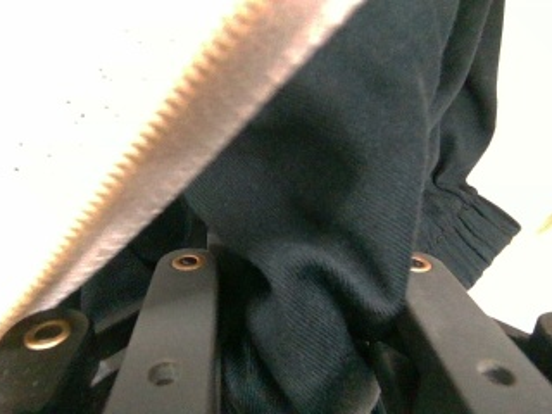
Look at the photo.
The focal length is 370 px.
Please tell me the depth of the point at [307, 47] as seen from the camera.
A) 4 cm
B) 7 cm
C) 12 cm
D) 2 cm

B

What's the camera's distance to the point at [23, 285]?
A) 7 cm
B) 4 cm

A

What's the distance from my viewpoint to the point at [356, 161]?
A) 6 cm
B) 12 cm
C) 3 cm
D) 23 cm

A

